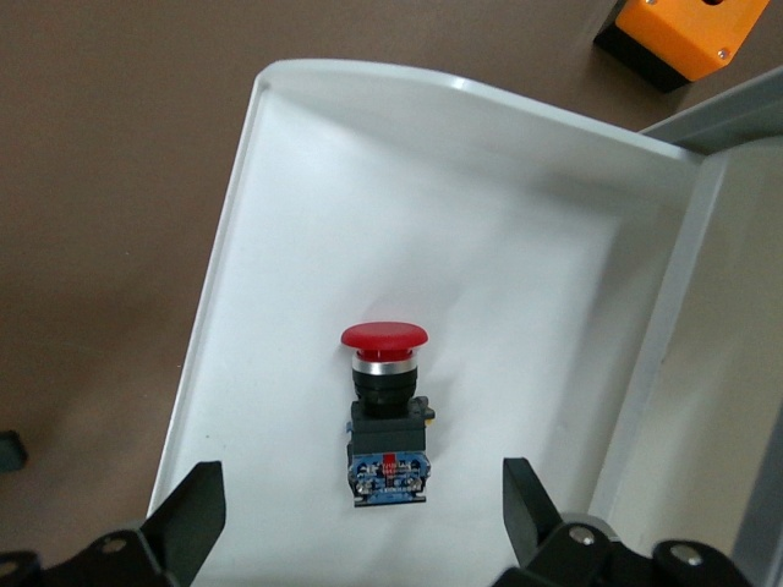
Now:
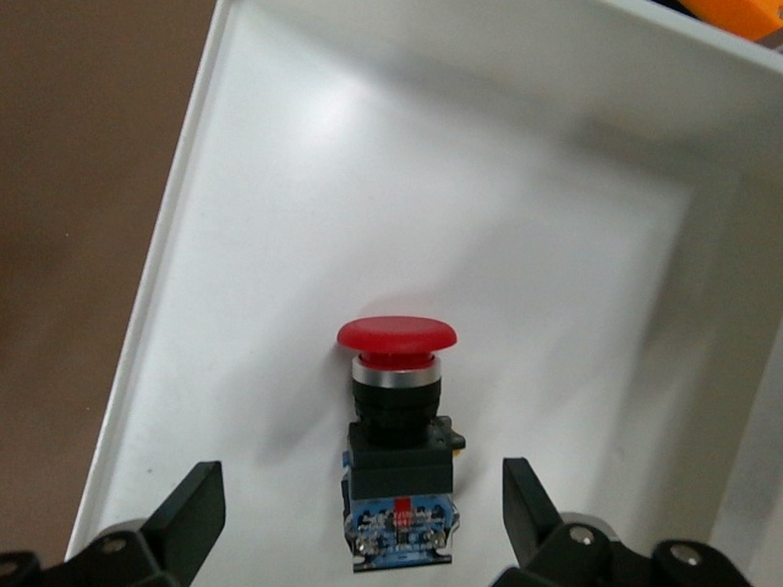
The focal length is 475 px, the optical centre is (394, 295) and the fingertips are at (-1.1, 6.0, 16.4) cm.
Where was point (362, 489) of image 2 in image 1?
[360, 447]
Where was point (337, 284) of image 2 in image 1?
[341, 297]
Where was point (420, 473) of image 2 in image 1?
[402, 436]
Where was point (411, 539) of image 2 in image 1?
[396, 484]
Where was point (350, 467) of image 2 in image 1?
[351, 432]
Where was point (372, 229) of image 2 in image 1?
[367, 256]
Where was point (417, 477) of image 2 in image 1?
[400, 439]
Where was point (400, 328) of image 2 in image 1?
[386, 331]
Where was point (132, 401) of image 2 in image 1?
[194, 386]
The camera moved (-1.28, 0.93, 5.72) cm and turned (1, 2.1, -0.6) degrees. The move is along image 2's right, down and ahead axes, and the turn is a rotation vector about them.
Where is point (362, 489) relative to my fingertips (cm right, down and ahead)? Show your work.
In image 1: (360, 447)
Lens distortion: small
With the camera's turn undone = (360, 447) rotated by (-1, -2.1, 0.6) degrees = (341, 456)
Parallax in y = 456 - 489 = -33 px
Pixels from centre = 456 - 295 = 161 px
Depth = (focal length · move down - pixels from centre · move ahead) / parallax = (475 · 0.93 - 161 · 5.72) / (-33) = (441.75 - 920.92) / (-33) = -479.17 / (-33) = 14.5 cm
Right of the camera = (x - centre x) · depth / focal length = (362 - 394) · 14.5 / 475 = -1.0 cm
Down from the camera = (y - centre y) · depth / focal length = (489 - 295) · 14.5 / 475 = 5.9 cm
From the fingertips = (right, down, depth) - fingertips = (-1.0, 5.9, 14.5) - (-1.1, 6.0, 16.4) = (0.1, -0.1, -1.9) cm
Is that point where the fingertips would close? yes
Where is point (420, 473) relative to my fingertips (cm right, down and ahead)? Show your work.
In image 1: (402, 436)
Lens distortion: small
With the camera's turn undone = (402, 436) rotated by (-1, -2.1, 0.6) degrees = (383, 445)
Parallax in x = 383 - 420 = -37 px
Pixels from centre = 383 - 394 = -11 px
Depth = (focal length · move right - pixels from centre · move ahead) / parallax = (475 · (-1.28) - (-11) · 5.72) / (-37) = (-608 - (-62.92)) / (-37) = -545.08 / (-37) = 14.7 cm
Right of the camera = (x - centre x) · depth / focal length = (420 - 394) · 14.7 / 475 = 0.8 cm
Down from the camera = (y - centre y) · depth / focal length = (473 - 295) · 14.7 / 475 = 5.5 cm
From the fingertips = (right, down, depth) - fingertips = (0.8, 5.5, 14.7) - (-1.1, 6.0, 16.4) = (1.9, -0.5, -1.7) cm
Is that point where the fingertips would close? yes
